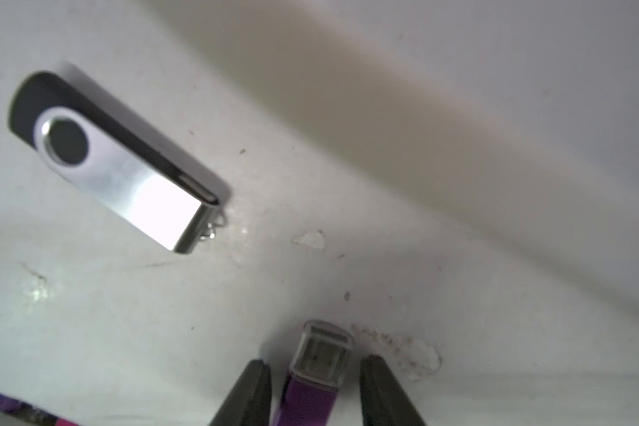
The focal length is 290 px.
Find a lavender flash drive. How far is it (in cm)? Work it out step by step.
Pixel: (322, 355)
Endpoints: (284, 386), (333, 404)
Size in the image = √((333 - 284)² + (404 - 386)²) = 52 px
Actual size ≈ 1.7 cm
Distance from the camera = focal length × actual size / size in the image = 290 × 1.7 / 52 = 9.5 cm
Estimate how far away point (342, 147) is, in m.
0.08
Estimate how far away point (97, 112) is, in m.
0.08
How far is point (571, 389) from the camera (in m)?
0.09
